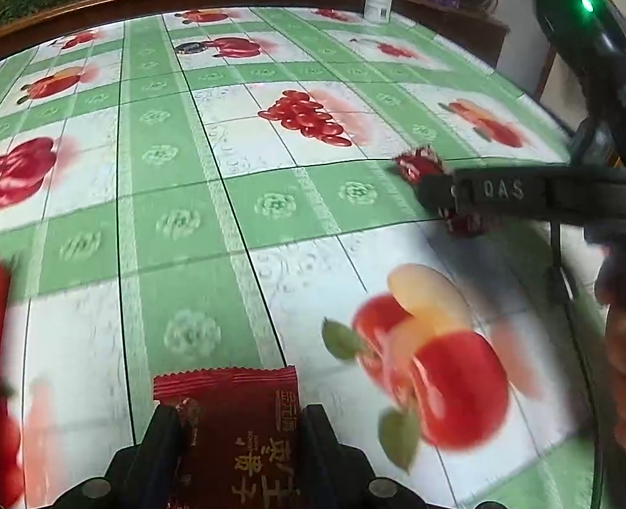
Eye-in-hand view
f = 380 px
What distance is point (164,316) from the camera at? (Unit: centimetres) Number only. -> 15.0
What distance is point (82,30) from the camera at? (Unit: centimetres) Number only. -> 47.2
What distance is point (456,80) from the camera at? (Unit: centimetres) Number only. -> 42.6
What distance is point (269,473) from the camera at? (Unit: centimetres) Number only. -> 9.4
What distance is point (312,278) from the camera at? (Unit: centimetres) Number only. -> 17.5
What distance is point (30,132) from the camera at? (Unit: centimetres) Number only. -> 24.9
